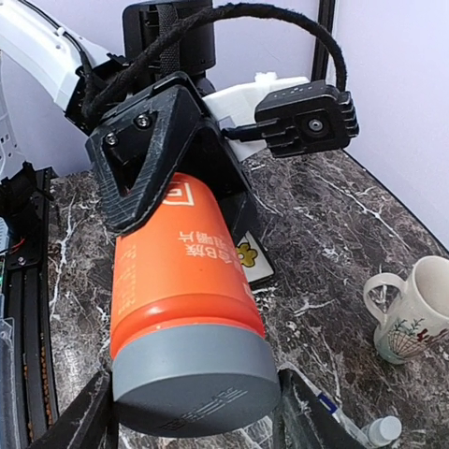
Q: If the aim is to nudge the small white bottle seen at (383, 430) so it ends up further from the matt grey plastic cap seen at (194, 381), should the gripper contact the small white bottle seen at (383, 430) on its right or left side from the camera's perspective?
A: Left.
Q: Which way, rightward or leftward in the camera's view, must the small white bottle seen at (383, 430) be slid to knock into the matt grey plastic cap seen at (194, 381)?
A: Leftward.
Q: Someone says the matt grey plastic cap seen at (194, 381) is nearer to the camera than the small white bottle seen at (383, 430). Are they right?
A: Yes.
